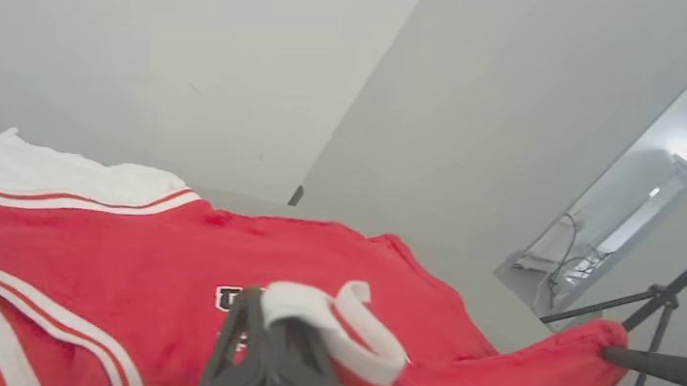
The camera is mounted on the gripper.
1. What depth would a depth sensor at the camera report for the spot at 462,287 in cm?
56.8 centimeters.
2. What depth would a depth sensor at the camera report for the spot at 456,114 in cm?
101.9 centimeters.
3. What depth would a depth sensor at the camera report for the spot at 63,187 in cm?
28.4 centimeters.
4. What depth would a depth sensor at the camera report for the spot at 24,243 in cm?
22.2 centimeters.
